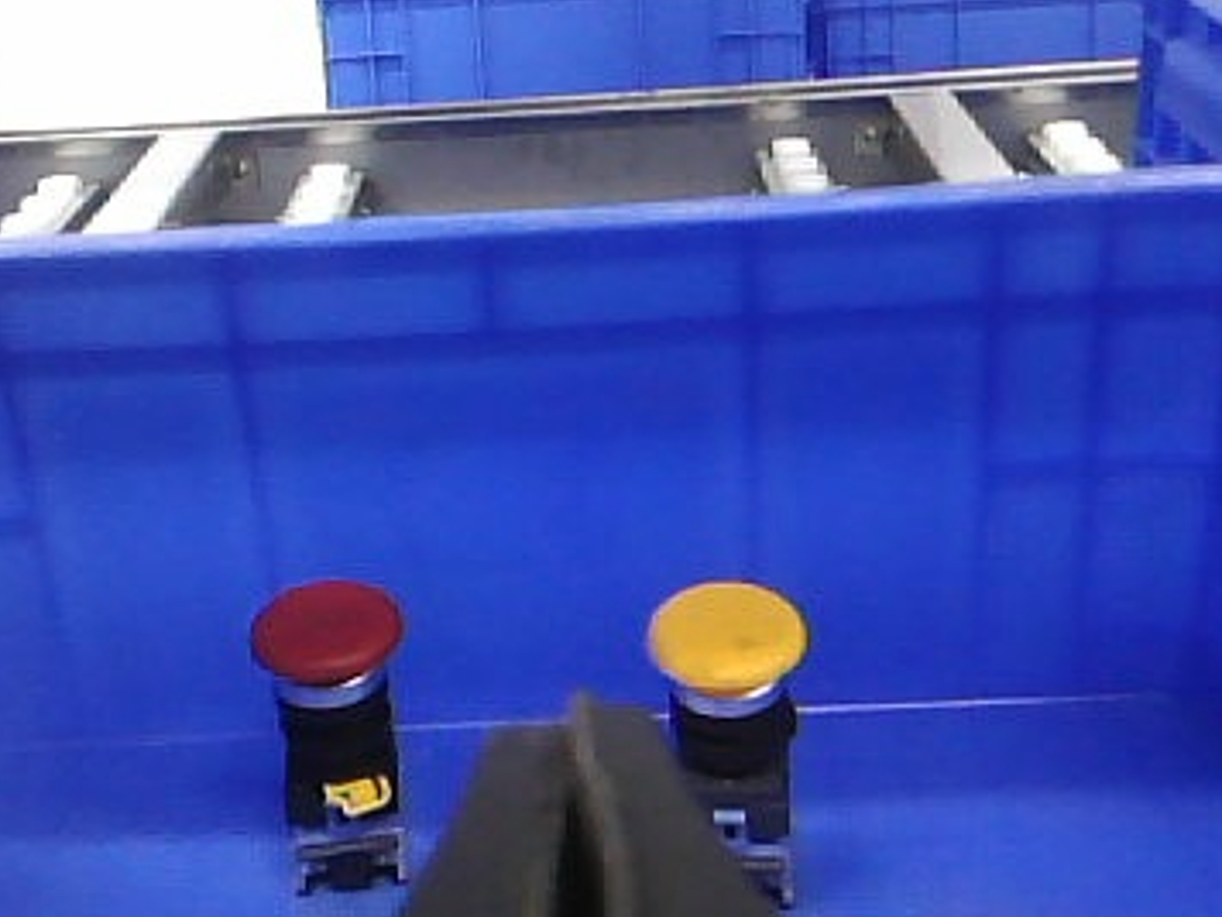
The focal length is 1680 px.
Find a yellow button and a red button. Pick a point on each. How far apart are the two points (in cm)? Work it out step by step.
Yellow button: pixel (722, 637), depth ≈ 39.3 cm
Red button: pixel (331, 630), depth ≈ 41.0 cm
Offset across the image ≈ 9.4 cm
Depth offset = 41.0 - 39.3 = 1.7 cm
Distance = sqrt(offset across the image^2 + depth offset^2) = sqrt(9.4^2 + 1.7^2) = 9.6 cm
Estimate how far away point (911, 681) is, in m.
0.478
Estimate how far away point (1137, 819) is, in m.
0.432
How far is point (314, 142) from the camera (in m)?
1.012
